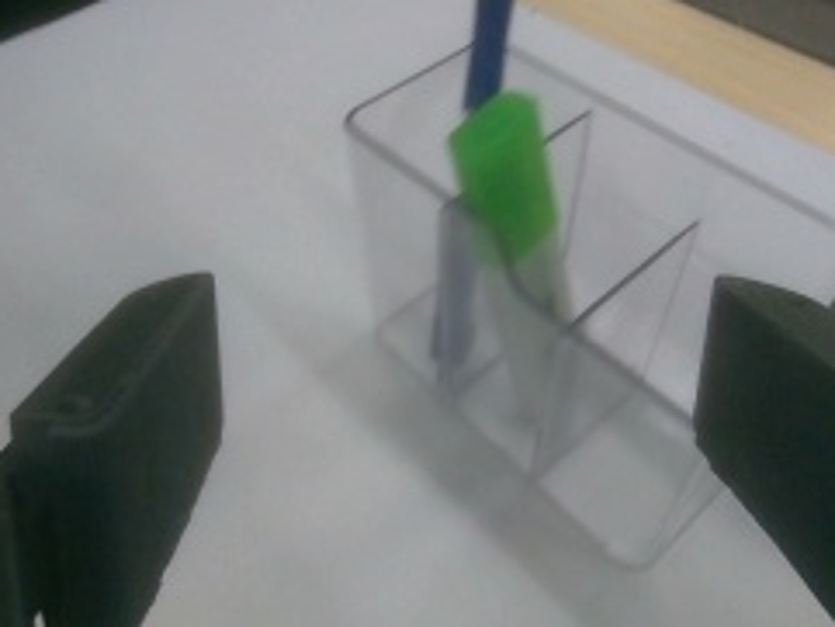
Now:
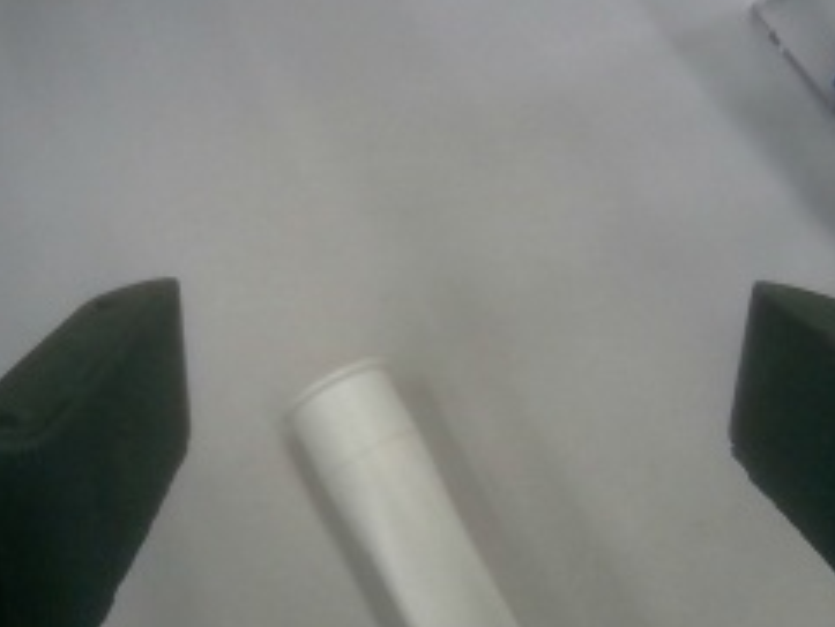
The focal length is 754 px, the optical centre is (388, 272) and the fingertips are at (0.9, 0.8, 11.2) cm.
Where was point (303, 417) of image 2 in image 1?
out of view
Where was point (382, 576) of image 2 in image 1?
out of view
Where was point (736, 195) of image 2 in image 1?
[382, 493]
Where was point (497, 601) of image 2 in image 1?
out of view
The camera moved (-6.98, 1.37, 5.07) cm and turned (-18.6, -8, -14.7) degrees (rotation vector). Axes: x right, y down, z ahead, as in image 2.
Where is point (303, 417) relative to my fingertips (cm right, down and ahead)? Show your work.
In image 1: out of view, so can't triangulate
Estimated depth ≈ 16.1 cm
Right of the camera = (x − centre x) × depth / focal length = (303 − 388) × 16.1 / 754 = -1.8 cm
Down from the camera = (y − centre y) × depth / focal length = (417 − 272) × 16.1 / 754 = 3.1 cm
From the fingertips = (right, down, depth) − fingertips = (-1.8, 3.1, 16.1) − (0.9, 0.8, 11.2) = (-2.7, 2.3, 4.9) cm
Would closing now pinch that exact spot? no
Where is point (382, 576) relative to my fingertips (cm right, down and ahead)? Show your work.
In image 1: out of view, so can't triangulate
Estimated depth ≈ 15.3 cm
Right of the camera = (x − centre x) × depth / focal length = (382 − 388) × 15.3 / 754 = -0.1 cm
Down from the camera = (y − centre y) × depth / focal length = (576 − 272) × 15.3 / 754 = 6.2 cm
From the fingertips = (right, down, depth) − fingertips = (-0.1, 6.2, 15.3) − (0.9, 0.8, 11.2) = (-1.0, 5.4, 4.1) cm
Would closing now pinch that exact spot? no
